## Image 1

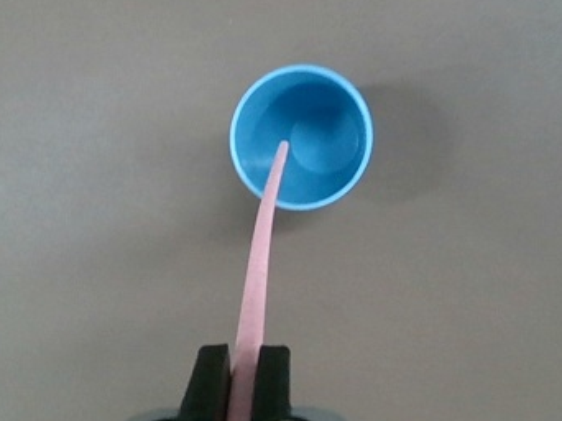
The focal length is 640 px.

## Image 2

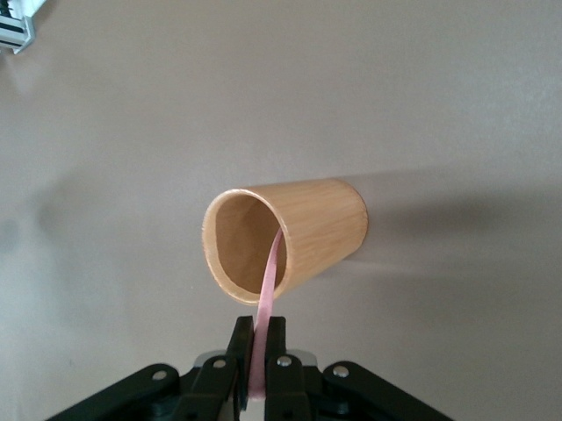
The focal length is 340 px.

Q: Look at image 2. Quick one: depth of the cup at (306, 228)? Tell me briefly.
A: Somewhere near 0.220m.
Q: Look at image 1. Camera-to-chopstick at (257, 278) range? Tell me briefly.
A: The camera is 0.198m from the chopstick at (257, 278).
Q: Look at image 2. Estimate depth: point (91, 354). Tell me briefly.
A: Looks like 0.652m.
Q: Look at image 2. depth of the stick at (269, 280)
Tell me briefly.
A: The depth is 0.192m.
